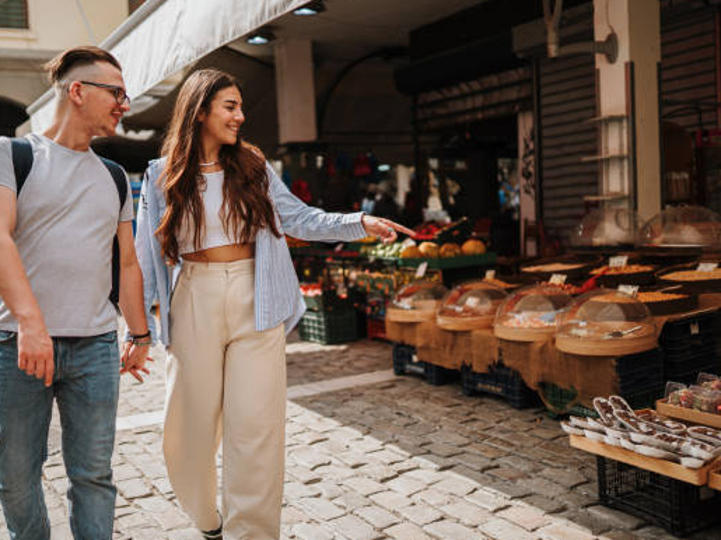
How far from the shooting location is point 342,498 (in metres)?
4.18

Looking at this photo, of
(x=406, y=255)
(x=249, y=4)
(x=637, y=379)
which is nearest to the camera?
(x=249, y=4)

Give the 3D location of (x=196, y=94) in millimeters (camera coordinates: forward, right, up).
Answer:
(3208, -742, 795)

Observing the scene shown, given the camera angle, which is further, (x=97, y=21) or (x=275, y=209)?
(x=97, y=21)

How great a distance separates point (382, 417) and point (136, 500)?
7.08 ft

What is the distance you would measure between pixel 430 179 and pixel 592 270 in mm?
8074

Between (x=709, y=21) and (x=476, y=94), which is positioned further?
(x=476, y=94)

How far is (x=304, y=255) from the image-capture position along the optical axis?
36.1 feet

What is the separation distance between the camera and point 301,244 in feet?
36.5

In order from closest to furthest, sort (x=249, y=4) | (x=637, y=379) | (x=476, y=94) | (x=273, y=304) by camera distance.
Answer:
1. (x=273, y=304)
2. (x=249, y=4)
3. (x=637, y=379)
4. (x=476, y=94)

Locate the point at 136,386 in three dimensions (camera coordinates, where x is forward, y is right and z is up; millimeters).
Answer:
(7282, -2316, -1208)

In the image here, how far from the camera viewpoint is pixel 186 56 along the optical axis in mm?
5200

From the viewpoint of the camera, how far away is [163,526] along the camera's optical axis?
3.86 m

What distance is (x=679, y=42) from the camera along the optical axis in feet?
31.3

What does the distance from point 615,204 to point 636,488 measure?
3.77 metres

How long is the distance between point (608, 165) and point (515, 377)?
99.1 inches

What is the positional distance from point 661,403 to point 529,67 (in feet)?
27.0

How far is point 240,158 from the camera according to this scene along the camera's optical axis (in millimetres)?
3314

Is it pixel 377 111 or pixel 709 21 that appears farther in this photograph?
pixel 377 111

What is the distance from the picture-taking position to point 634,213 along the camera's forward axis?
6.83 meters

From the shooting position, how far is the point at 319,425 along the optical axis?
5.63 m

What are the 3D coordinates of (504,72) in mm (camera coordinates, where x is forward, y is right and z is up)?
(11673, 2332, 3209)

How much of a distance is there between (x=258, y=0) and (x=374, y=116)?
12.8m
